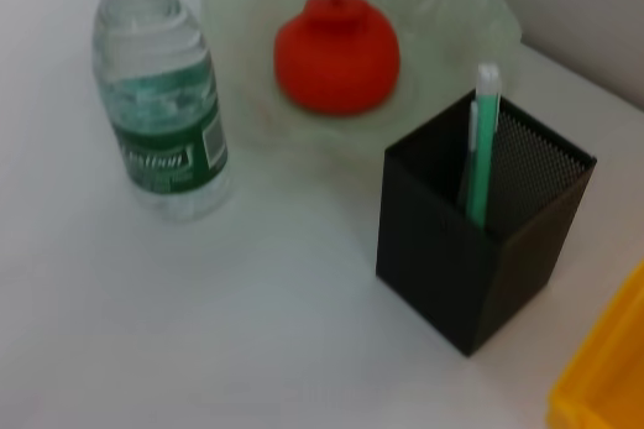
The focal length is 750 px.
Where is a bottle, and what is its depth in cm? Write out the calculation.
Location: (156, 100)
Opposite edges: (96, 87), (210, 56)
Size in the image = sqrt((210 - 96)^2 + (87 - 56)^2) = 118 px
True size ≈ 5.9 cm
Distance = focal length * true size / size in the image = 750 * 5.9 / 118 = 37.5 cm
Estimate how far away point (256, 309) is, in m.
0.416
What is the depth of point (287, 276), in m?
0.431
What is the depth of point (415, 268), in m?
0.387
